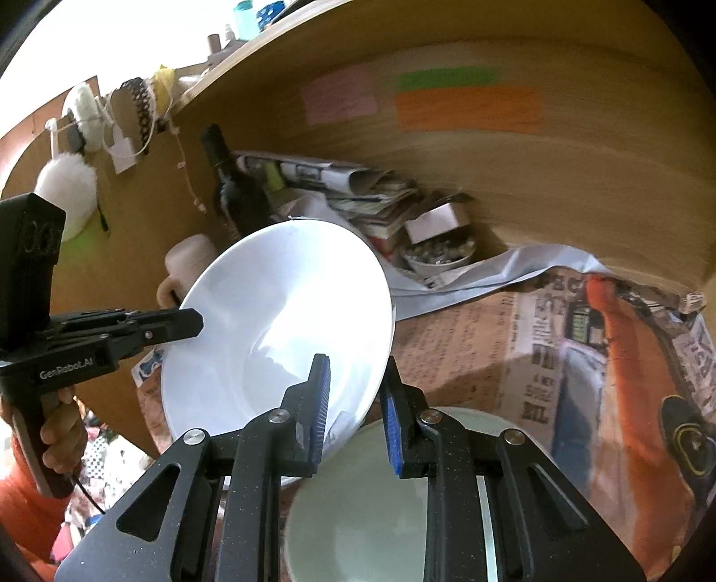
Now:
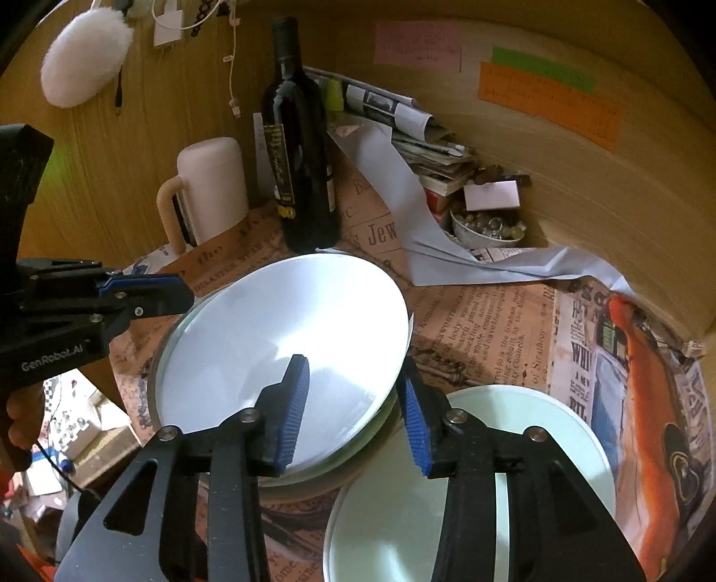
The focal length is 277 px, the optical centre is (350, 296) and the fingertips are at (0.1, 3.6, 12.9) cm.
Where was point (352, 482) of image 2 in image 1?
[301, 495]
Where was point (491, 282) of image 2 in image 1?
[445, 306]
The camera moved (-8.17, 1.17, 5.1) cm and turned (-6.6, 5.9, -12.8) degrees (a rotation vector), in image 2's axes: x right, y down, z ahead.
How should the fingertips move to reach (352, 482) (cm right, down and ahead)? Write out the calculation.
Match in image 1: (301, 495)
Lens distortion: too large to triangulate
Estimated depth ≈ 12.0 cm
Right of the camera ≈ 0.1 cm
Down from the camera ≈ 9.6 cm
From the fingertips = (right, down, depth) - fingertips = (0.1, 9.6, 12.0) - (0.1, 3.6, 12.9) = (0.0, 6.0, -0.9) cm
If I closed now, would that point be between the fingertips? no
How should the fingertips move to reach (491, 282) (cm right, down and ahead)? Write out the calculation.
Match in image 1: (445, 306)
Lens distortion: too large to triangulate
Estimated depth ≈ 28.4 cm
Right of the camera ≈ 16.0 cm
Down from the camera ≈ -1.6 cm
From the fingertips = (right, down, depth) - fingertips = (16.0, -1.6, 28.4) - (0.1, 3.6, 12.9) = (15.9, -5.2, 15.5) cm
If I closed now, would that point be between the fingertips? no
